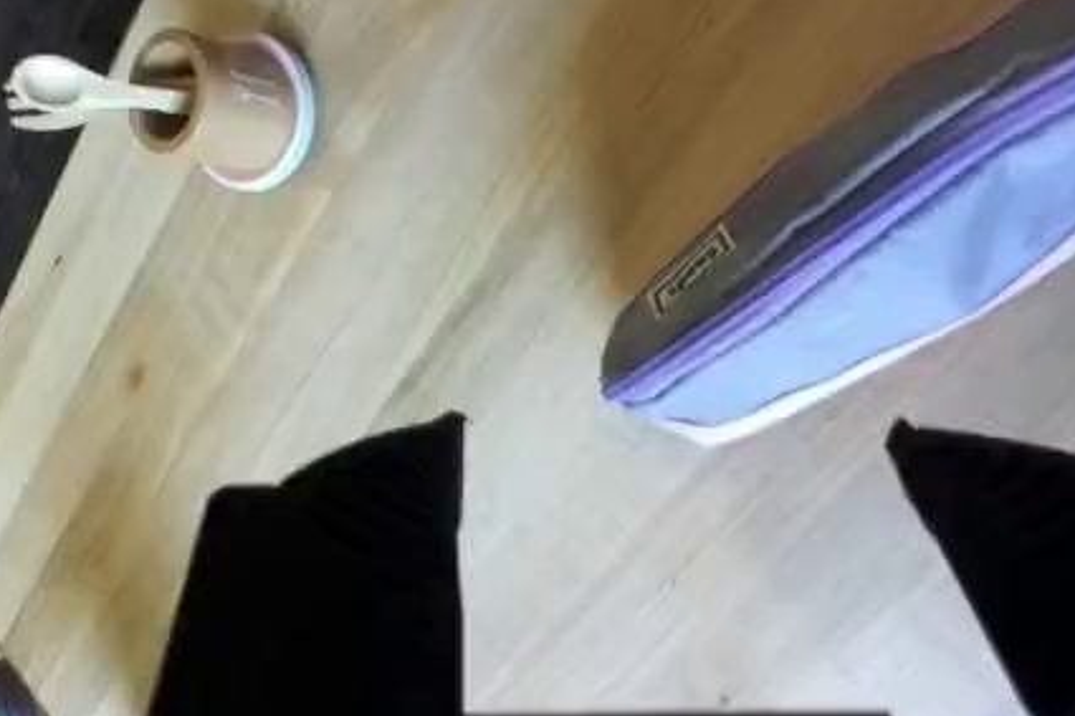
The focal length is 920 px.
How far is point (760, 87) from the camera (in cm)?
37.2
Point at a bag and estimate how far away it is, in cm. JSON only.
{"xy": [1025, 137], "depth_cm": 25.1}
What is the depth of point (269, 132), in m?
0.460
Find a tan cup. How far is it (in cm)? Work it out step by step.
Position in the image: (246, 130)
Edge pixels: (216, 179), (227, 37)
Apparent size = √((227 − 216)² + (179 − 37)²) = 142 px
True size ≈ 6.9 cm
Depth = focal length × true size ÷ apparent size = 920 × 6.9 ÷ 142 = 44.7 cm
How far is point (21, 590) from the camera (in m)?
0.636
